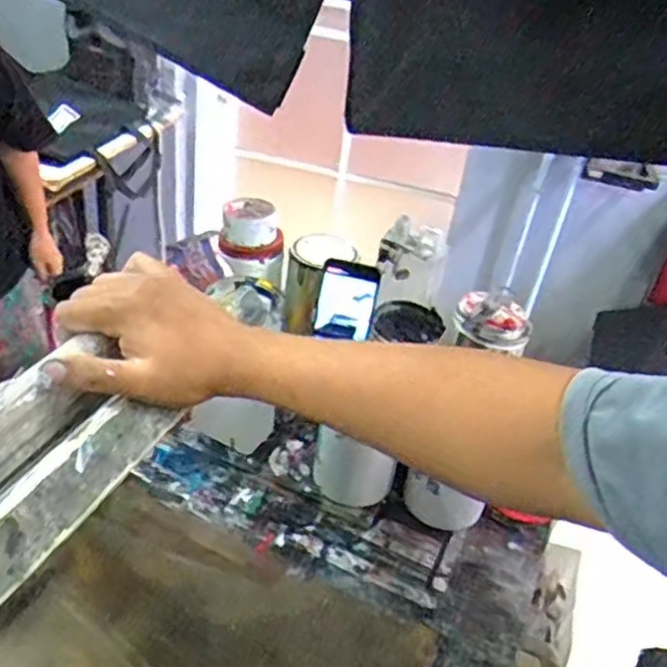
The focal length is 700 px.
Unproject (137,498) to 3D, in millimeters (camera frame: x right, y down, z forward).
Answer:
(-235, 198, 841)

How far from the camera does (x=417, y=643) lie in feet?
2.464

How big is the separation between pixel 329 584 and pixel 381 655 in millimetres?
98

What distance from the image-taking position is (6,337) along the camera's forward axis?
1500 mm

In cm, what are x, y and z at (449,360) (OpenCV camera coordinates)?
(7.1, 1.7, 42.9)

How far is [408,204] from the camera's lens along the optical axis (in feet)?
8.321

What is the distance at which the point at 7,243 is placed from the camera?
1495mm

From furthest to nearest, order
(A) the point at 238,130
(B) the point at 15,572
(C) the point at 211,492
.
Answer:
(A) the point at 238,130 > (C) the point at 211,492 > (B) the point at 15,572

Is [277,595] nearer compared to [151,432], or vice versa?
[151,432]

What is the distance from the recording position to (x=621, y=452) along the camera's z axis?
1.165ft

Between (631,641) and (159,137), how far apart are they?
1.878m

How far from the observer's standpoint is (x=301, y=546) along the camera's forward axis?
0.833m

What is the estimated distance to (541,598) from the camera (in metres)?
0.852

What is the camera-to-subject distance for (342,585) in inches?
31.48

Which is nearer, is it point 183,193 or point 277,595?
point 277,595

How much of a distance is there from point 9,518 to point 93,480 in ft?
0.174

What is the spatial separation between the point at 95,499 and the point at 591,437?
0.932 feet

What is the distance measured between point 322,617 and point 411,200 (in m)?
1.965

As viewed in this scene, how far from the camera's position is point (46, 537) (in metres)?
0.385

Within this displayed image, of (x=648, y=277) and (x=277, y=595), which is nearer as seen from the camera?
(x=277, y=595)

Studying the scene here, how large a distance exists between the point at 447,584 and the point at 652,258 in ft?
6.295

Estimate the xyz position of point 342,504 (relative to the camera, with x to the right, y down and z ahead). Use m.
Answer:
(0.012, 0.214, 0.878)

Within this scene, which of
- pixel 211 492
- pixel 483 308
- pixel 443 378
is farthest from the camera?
pixel 483 308
